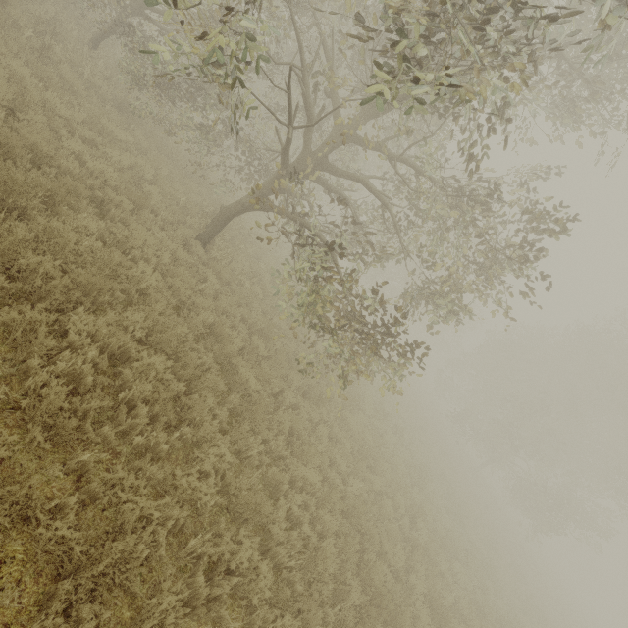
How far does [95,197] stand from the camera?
272 inches

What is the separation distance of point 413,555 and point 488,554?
32.0ft

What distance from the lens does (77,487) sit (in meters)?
3.57

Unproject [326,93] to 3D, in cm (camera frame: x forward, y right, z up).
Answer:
(845, 33, 593)

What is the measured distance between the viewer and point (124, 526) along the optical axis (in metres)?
3.26

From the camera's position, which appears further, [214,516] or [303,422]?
[303,422]

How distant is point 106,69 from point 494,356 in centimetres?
3284

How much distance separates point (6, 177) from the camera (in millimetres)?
4594

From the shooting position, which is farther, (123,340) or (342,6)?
(342,6)

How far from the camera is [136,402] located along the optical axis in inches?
181

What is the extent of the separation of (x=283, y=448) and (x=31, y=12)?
13.3 m

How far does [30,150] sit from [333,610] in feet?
32.2

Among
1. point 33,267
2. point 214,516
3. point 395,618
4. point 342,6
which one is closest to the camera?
point 33,267

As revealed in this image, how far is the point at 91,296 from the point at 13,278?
3.05 ft

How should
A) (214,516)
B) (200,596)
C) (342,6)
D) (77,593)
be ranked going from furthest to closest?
(342,6)
(214,516)
(200,596)
(77,593)

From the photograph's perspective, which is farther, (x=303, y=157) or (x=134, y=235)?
(x=303, y=157)

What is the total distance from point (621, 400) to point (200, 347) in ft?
93.5

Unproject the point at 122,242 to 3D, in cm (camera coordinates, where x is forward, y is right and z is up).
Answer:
(654, -399, 148)

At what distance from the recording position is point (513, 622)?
1216 cm

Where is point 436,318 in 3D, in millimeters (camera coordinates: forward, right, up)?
(8430, 3280, -119)

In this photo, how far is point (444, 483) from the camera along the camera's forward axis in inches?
645

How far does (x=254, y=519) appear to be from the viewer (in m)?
5.21
